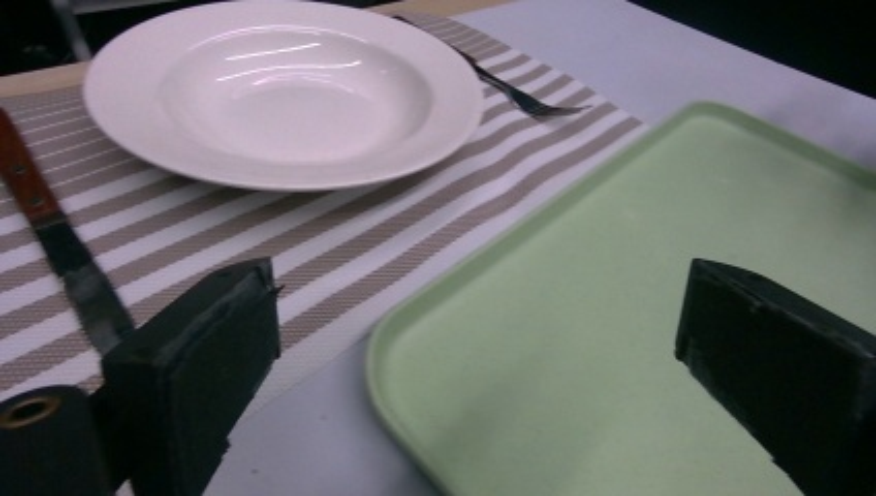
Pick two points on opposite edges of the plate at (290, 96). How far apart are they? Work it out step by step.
Actual size ~ 20.7 cm
Opposite edges: (85, 96), (482, 96)
Size in pixels = 482 - 85 = 397 px
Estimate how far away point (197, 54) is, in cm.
27.5
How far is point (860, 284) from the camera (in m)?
0.258
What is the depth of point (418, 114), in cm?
27.9
